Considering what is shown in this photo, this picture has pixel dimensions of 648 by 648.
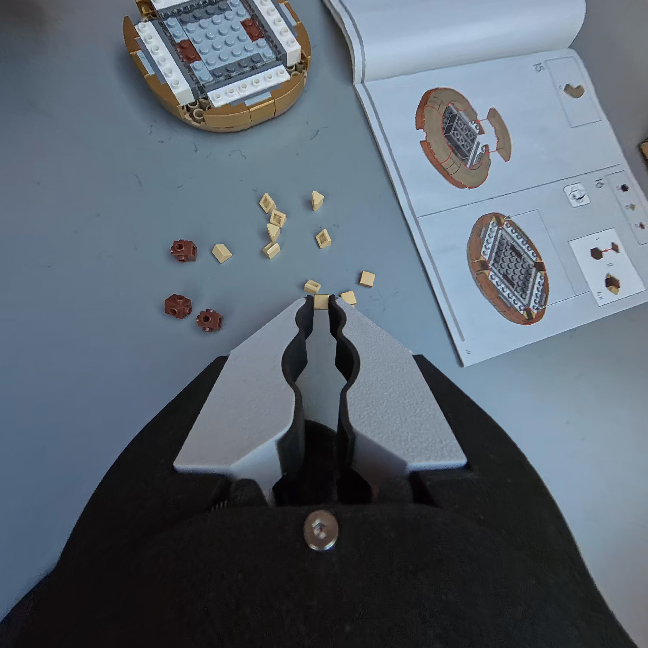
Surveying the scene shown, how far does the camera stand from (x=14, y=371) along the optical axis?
0.15 m

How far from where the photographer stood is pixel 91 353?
0.15 m

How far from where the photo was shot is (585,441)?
0.565 feet

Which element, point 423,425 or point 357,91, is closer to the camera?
point 423,425

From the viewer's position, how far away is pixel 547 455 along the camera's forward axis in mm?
168

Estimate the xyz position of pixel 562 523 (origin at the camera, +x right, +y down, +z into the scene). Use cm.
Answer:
(4.4, 3.7, 5.4)

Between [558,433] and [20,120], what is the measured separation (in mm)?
358

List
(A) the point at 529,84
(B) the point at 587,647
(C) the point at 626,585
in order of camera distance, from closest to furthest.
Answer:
(B) the point at 587,647 < (C) the point at 626,585 < (A) the point at 529,84

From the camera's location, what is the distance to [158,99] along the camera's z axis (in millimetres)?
181

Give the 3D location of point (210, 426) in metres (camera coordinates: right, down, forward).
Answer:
(-0.028, 0.025, 0.073)

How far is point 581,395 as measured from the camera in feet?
0.58

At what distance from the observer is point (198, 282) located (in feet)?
0.54

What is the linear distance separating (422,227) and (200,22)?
175 mm

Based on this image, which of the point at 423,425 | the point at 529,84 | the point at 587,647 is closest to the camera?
the point at 587,647

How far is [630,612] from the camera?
0.16 meters

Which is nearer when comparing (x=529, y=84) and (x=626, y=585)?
(x=626, y=585)

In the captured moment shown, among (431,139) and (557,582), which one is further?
(431,139)

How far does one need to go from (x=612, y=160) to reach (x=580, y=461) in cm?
20.9

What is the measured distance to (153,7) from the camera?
176 millimetres

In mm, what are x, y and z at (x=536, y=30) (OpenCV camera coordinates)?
(150, -206, 208)

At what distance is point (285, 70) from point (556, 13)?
0.659 feet

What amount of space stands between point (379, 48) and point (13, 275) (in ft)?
0.82

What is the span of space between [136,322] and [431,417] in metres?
0.15
